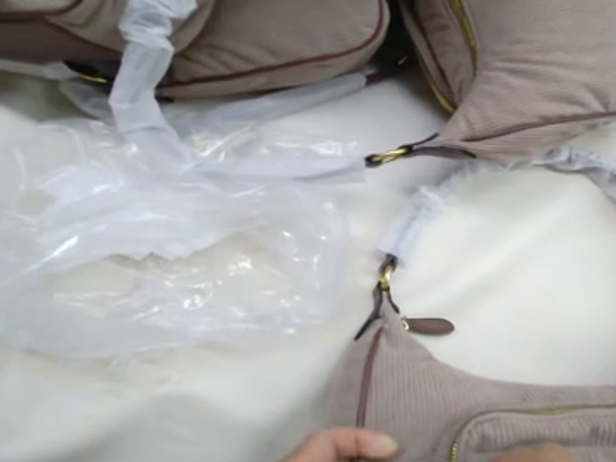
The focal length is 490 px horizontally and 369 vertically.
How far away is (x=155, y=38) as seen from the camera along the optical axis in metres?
0.314

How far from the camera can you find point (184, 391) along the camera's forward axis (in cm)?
36.1

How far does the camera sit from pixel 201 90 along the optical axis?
0.424 meters

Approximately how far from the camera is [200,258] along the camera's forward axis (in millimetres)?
406

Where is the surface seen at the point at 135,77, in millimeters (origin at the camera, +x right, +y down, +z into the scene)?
(-109, -132, 331)

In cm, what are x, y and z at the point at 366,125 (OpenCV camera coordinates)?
(6.0, -13.9, 47.3)

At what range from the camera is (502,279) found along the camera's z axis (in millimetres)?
385

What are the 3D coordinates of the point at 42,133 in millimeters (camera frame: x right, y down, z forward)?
(-193, -98, 394)

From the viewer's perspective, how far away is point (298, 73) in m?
0.381

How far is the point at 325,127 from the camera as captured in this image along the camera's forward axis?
0.475 metres

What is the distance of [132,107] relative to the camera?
34.8 cm

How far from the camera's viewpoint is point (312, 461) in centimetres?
24.8
